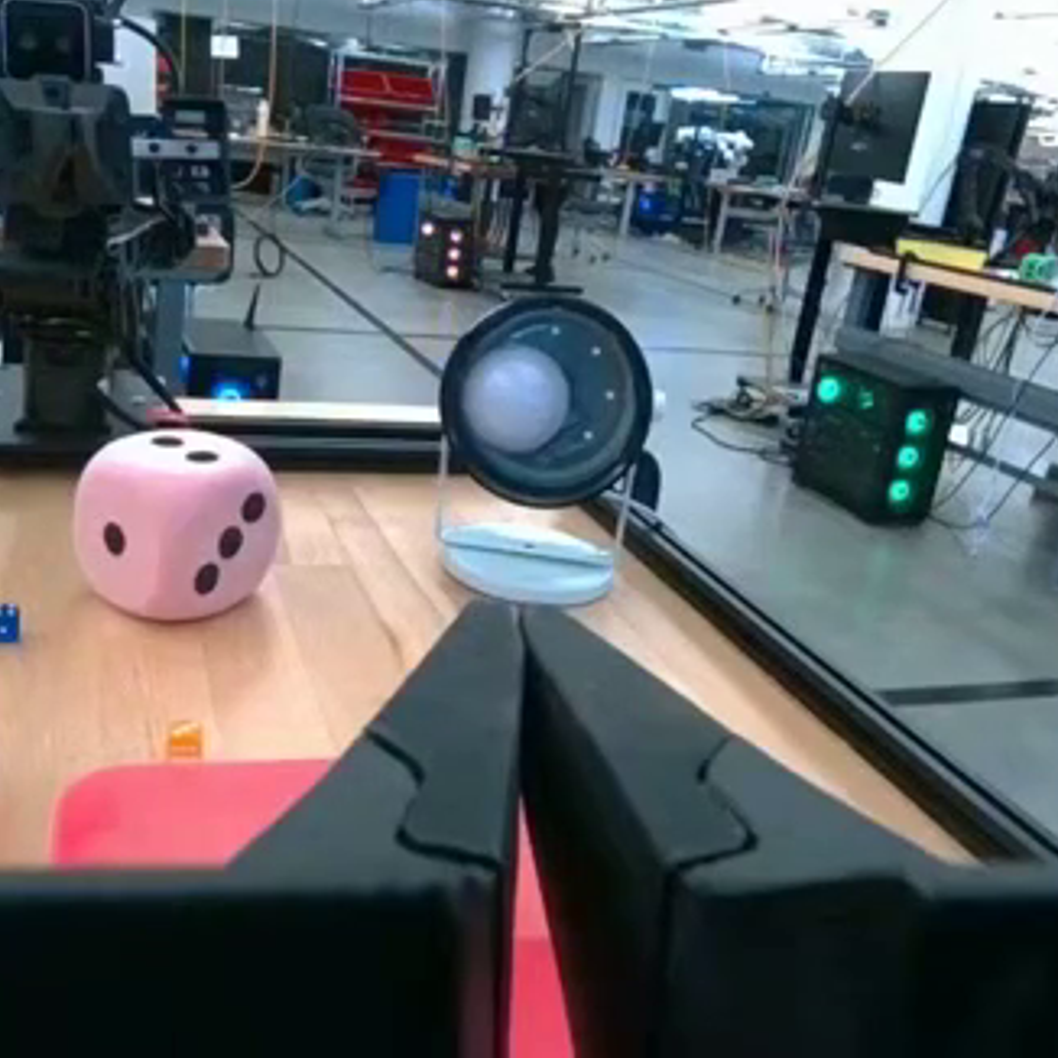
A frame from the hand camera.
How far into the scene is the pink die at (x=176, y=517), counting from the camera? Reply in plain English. Relative to the camera, the pink die at (x=176, y=517) sits at a depth of 514 millimetres.
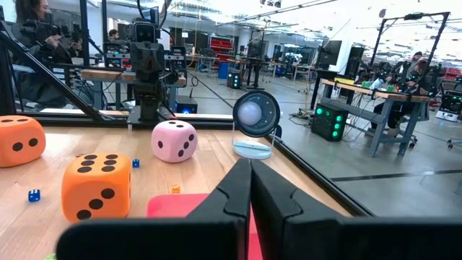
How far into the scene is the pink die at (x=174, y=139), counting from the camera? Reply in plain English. Relative to the camera, the pink die at (x=174, y=139) sits at a depth of 514 millimetres.
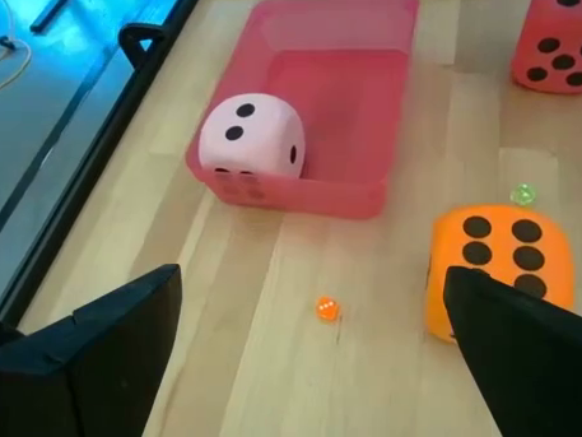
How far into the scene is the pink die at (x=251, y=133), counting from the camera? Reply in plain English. Relative to the camera, the pink die at (x=251, y=133) sits at a depth of 352 millimetres.
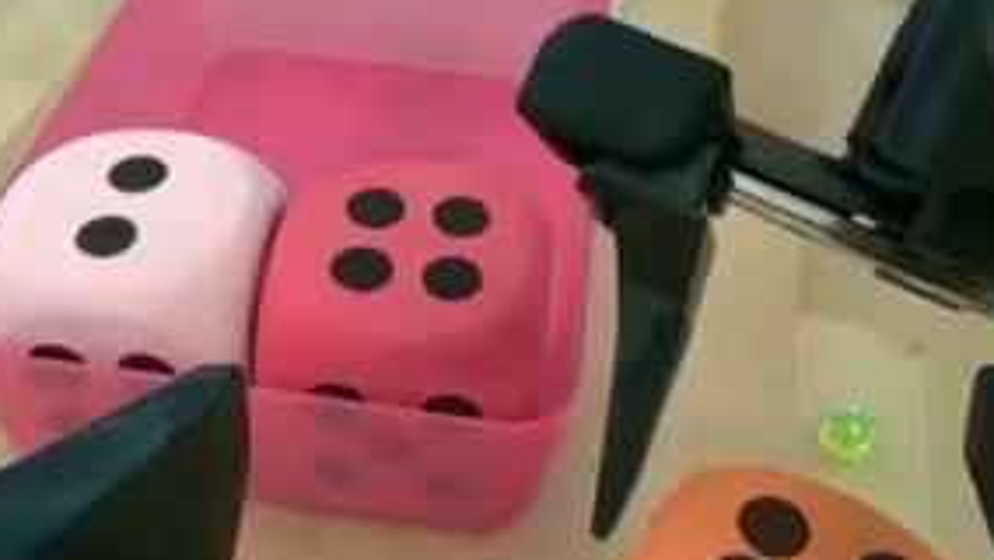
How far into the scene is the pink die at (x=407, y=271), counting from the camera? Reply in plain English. Relative to the camera, the pink die at (x=407, y=271) sits at a depth of 316 millimetres.
